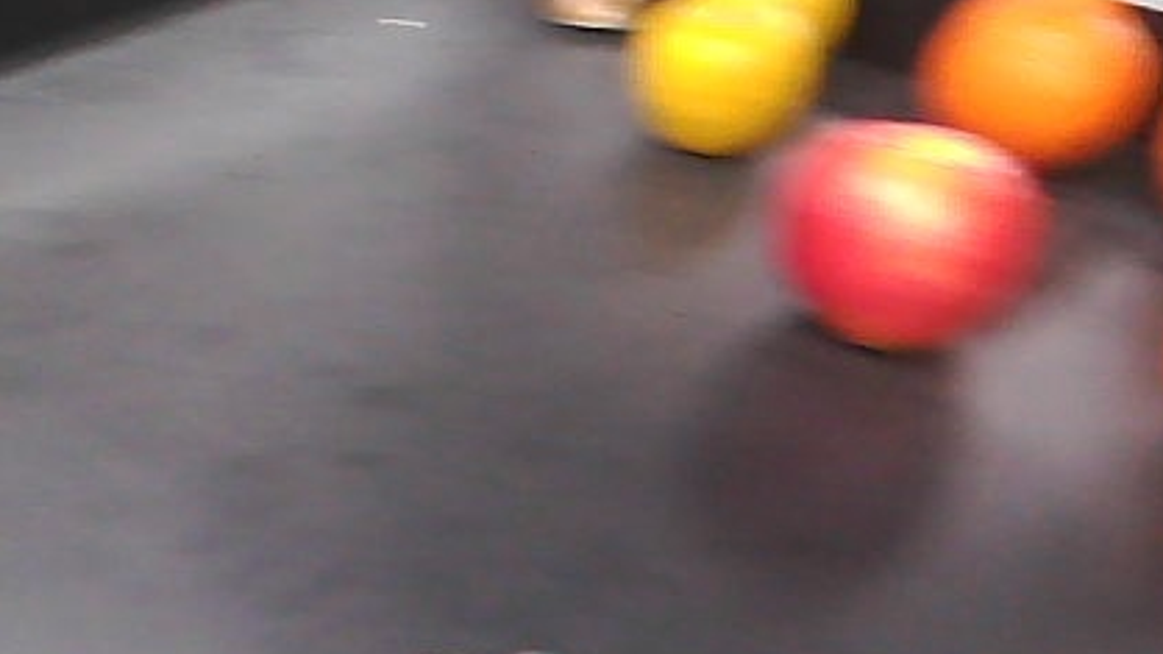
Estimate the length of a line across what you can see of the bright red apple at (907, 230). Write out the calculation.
Actual size ≈ 8.7 cm
Edges: (890, 347), (924, 127)
Apparent size = sqrt((924 - 890)^2 + (347 - 127)^2) = 223 px
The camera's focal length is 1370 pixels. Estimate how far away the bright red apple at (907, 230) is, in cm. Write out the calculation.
Depth = focal length * actual size / apparent size = 1370 * 8.7 / 223 = 53.4 cm
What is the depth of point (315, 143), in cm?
72.9
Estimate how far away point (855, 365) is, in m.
0.566
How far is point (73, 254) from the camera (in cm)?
62.5
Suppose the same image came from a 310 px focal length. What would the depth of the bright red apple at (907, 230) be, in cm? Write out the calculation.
Depth = focal length * actual size / apparent size = 310 * 8.7 / 223 = 12.1 cm
